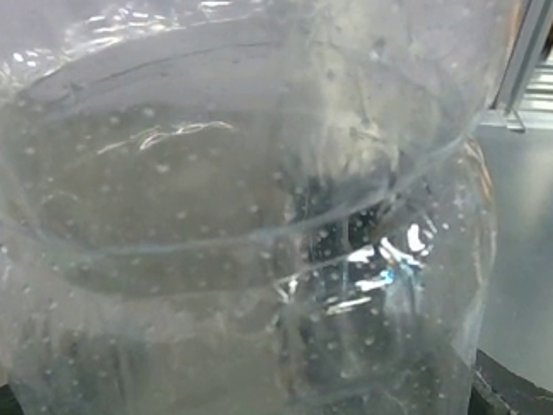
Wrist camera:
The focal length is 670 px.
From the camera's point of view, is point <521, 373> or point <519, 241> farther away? point <519, 241>
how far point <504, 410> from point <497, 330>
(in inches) about 21.2 in
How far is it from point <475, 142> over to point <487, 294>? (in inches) about 10.6 in
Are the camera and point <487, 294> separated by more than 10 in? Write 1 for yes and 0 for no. 1
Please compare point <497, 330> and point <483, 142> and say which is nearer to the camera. point <497, 330>
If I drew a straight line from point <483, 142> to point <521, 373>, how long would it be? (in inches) about 14.1 in
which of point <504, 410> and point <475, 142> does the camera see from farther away point <475, 142>
